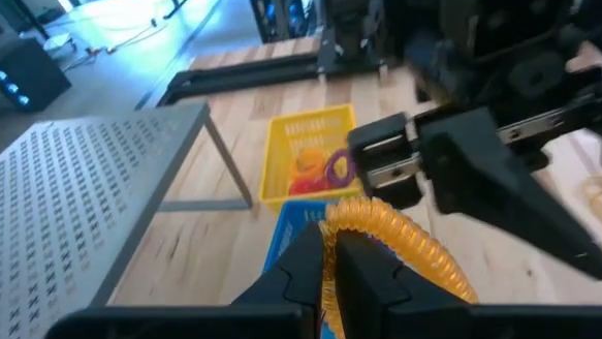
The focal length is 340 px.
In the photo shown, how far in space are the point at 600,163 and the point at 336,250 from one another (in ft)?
1.352

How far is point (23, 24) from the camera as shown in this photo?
389.7cm

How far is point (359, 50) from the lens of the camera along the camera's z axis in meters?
0.585

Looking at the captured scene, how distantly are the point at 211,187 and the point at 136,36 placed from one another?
4.074 m

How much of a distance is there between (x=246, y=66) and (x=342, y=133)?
0.334 metres

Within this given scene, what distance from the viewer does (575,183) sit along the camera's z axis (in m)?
0.348

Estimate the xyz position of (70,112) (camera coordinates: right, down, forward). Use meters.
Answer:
(-1.936, -0.482, 2.790)

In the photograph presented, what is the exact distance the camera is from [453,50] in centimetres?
17.5

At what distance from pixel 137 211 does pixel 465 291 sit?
0.221 meters

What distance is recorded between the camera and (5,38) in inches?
119.84

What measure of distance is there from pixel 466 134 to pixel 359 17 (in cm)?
45.9

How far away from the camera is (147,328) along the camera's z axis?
34mm

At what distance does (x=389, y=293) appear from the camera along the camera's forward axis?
0.062 metres

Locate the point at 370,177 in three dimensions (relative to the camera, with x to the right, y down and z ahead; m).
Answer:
(0.037, 0.004, 0.178)

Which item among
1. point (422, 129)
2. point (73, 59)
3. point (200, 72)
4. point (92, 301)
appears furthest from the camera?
point (73, 59)

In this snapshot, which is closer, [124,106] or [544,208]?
[544,208]

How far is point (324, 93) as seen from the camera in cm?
58.7

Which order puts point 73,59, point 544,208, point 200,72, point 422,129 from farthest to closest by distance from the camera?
point 73,59
point 200,72
point 422,129
point 544,208

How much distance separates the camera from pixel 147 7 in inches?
169.89

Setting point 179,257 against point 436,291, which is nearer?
point 436,291

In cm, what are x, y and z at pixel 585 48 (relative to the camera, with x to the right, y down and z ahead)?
(43.0, -18.3, 50.6)

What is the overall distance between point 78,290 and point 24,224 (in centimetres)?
10.8

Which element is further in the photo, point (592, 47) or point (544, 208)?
point (592, 47)
